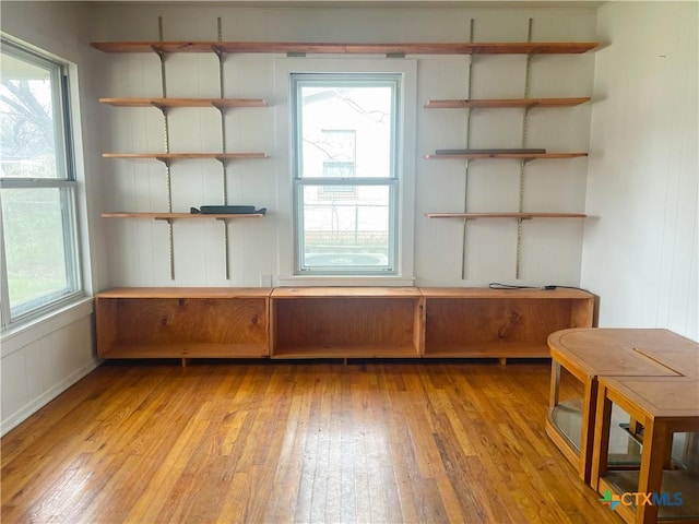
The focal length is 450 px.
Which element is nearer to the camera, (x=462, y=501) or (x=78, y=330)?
(x=462, y=501)

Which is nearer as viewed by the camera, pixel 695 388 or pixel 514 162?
pixel 695 388

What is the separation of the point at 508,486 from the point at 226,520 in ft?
4.09

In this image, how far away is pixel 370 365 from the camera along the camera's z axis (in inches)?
140

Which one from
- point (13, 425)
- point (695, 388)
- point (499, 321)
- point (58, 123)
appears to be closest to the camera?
point (695, 388)

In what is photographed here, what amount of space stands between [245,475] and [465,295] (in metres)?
2.03

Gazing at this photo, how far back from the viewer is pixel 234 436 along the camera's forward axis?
8.24 feet

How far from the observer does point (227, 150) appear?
3576 millimetres

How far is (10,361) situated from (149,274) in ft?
4.09

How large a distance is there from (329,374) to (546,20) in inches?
125

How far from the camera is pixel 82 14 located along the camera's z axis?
331cm

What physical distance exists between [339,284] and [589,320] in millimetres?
1948

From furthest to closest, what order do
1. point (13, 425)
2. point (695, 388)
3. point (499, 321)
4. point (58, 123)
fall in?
point (499, 321) > point (58, 123) > point (13, 425) > point (695, 388)

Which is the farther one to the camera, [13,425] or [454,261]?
[454,261]

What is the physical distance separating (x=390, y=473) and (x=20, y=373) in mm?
2220

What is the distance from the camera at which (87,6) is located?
337cm

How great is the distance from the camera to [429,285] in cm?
374

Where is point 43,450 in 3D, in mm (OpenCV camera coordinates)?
(-1588, 977, 2344)

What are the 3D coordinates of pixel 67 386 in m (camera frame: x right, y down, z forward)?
(-1.94, 0.86, 3.11)

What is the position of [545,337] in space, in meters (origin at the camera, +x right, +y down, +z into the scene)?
(1.64, 0.64, 3.79)

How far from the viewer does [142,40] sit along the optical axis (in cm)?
346

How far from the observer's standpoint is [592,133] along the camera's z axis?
3541 millimetres

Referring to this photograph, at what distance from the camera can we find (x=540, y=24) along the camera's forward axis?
3479 mm
